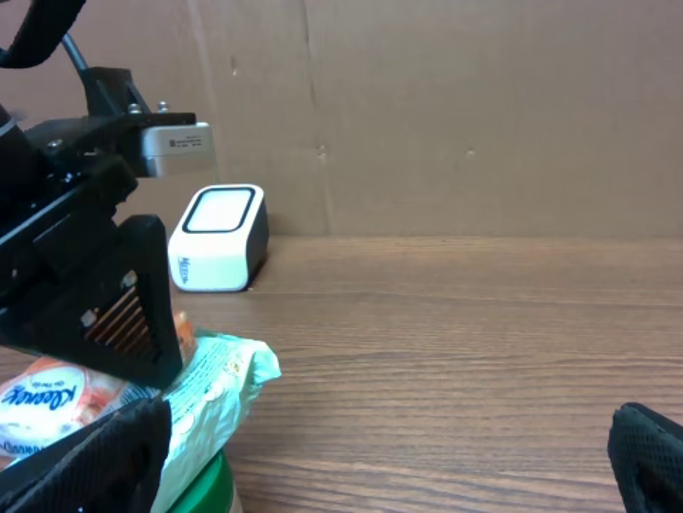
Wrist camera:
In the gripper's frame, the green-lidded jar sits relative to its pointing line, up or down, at 10.7 centimetres down.
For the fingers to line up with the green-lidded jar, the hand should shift 7.9 centimetres to the left.
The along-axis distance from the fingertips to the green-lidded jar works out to 6.8 centimetres.
